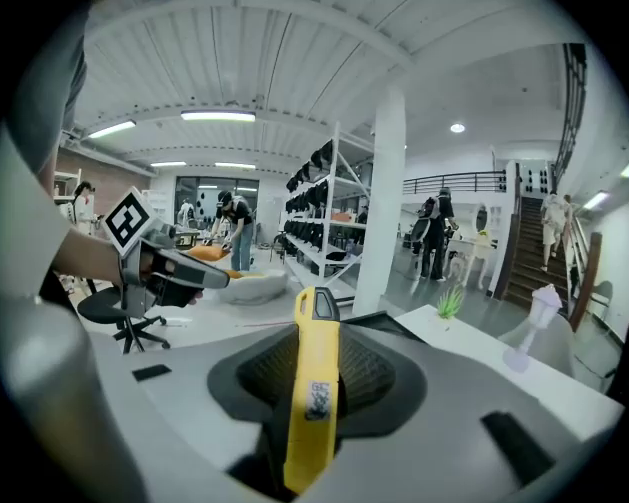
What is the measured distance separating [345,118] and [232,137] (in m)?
2.826

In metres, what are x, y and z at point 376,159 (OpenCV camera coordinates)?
(0.649, -0.977, 1.382)

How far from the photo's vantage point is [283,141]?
10.874ft

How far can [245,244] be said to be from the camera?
7.785 ft

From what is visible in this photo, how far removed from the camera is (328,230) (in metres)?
1.448

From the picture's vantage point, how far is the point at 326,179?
1398 mm

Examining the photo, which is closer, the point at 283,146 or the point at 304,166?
the point at 304,166

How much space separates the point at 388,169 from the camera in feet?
4.305

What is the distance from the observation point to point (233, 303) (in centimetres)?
170.0

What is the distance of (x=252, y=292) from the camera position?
65.67 inches

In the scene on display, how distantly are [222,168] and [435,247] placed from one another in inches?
279.31

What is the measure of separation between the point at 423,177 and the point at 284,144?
6.628 metres

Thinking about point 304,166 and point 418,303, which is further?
point 304,166

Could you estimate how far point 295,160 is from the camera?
14.738 feet

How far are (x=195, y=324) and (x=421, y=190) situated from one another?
9063 mm

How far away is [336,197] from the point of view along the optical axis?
2407 millimetres

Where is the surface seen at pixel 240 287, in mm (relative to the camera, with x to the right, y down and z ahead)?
(-844, 409, 1605)

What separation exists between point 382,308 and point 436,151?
7958 millimetres

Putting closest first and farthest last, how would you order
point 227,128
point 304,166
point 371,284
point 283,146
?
point 371,284, point 304,166, point 227,128, point 283,146

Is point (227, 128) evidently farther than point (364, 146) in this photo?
Yes

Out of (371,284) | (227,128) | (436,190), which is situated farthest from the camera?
(436,190)

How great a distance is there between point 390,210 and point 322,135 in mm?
2331

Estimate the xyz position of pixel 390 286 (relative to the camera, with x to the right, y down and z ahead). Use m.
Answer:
(1.027, 0.476, 1.883)
